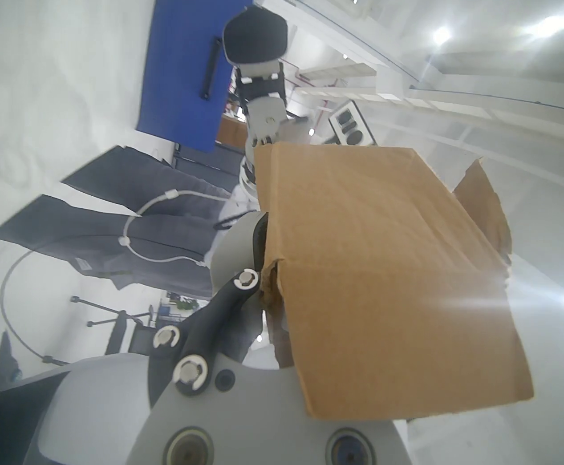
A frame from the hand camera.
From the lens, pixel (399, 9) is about 456 cm away.
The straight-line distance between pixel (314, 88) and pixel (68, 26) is 813 cm.
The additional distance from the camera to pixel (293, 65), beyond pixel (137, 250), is 587 cm.
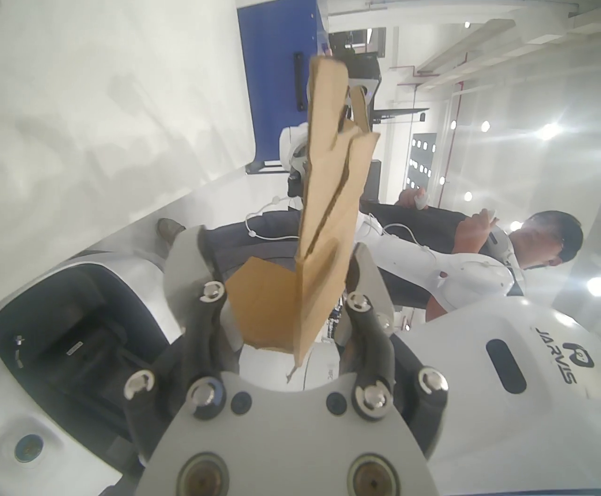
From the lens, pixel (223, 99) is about 47 cm away.
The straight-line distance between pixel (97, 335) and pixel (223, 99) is 68 cm.
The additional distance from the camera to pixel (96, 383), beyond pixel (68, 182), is 32 cm.
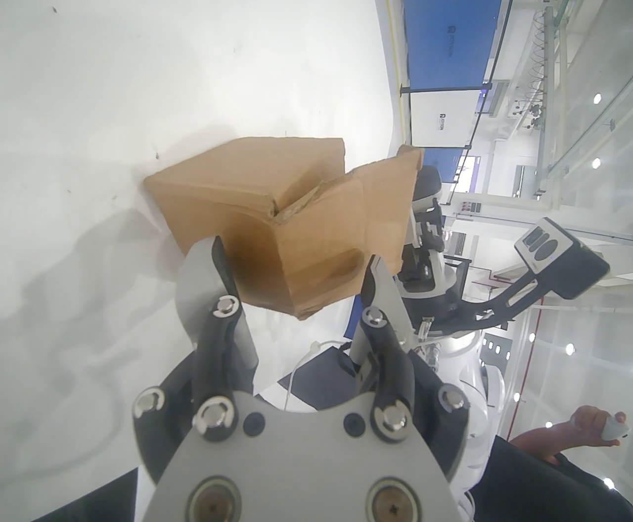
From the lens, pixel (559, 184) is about 446 cm away.
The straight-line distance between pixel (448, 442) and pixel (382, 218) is 10 cm.
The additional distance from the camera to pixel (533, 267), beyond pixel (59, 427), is 6 cm.
